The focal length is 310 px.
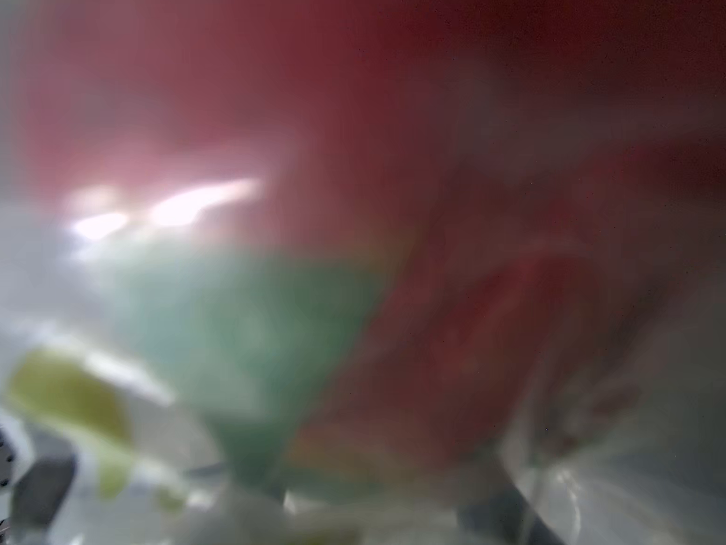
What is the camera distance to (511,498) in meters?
0.09

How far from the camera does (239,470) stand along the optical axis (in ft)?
0.34

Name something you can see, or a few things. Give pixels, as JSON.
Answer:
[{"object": "fruit", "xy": [275, 111]}]

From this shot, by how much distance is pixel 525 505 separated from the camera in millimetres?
88

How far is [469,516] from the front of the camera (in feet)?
0.23

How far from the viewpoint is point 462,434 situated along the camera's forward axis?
0.09 m
